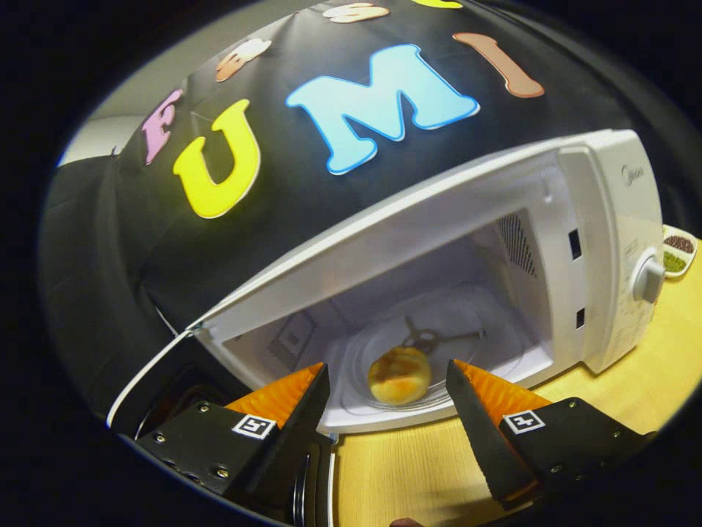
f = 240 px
The spot at 395,140 vs the spot at 440,402: is the first one nearer the camera? (yes/no)
Answer:
no
From the camera, how far is the golden bun near 399,375?
Answer:
approximately 196 mm
distance from camera to the spot at 469,297?
Answer:
approximately 307 mm
How far does the spot at 435,234 lie from the point of view of this shot?
Answer:
approximately 109 mm
How much farther away does the spot at 447,268 sit than the spot at 314,410?
Answer:
approximately 261 mm
How far is the spot at 561,167 from where the picture was taken?
Answer:
approximately 80 mm
Distance, the golden bun near 399,375 to the spot at 314,410?
Answer:
approximately 118 mm
